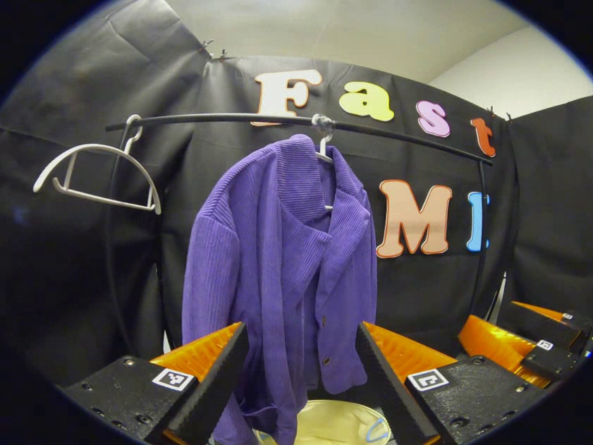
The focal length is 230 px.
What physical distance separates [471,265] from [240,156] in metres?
1.067

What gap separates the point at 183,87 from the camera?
62.8 centimetres

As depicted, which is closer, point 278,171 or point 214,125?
point 278,171

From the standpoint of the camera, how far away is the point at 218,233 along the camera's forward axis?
0.205 metres

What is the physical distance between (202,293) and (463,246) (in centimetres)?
95.4

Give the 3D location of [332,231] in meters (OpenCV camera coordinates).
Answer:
(0.060, 0.017, 0.370)

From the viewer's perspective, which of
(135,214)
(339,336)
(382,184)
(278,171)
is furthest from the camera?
(382,184)

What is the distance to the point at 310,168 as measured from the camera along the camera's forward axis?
0.311 metres

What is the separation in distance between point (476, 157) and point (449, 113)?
65.4 centimetres

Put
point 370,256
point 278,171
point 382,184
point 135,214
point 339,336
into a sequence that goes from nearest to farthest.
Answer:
point 278,171, point 339,336, point 370,256, point 135,214, point 382,184

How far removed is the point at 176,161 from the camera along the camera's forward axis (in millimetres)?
660

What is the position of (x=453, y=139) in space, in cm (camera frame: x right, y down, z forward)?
(73.1, -44.3, 79.4)

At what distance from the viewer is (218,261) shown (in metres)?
0.201

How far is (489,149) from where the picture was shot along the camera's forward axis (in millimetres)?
803

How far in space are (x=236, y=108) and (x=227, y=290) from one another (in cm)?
85.0

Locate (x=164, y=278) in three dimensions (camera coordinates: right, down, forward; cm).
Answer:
(-45.2, 21.8, 65.4)

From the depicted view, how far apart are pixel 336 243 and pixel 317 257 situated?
0.062 meters

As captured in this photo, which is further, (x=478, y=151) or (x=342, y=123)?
(x=478, y=151)

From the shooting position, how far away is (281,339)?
0.236 m

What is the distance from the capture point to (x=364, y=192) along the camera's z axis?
1.460 feet

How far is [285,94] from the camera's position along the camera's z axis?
30.27 inches

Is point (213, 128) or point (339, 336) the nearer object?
point (339, 336)

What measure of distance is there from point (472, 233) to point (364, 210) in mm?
732
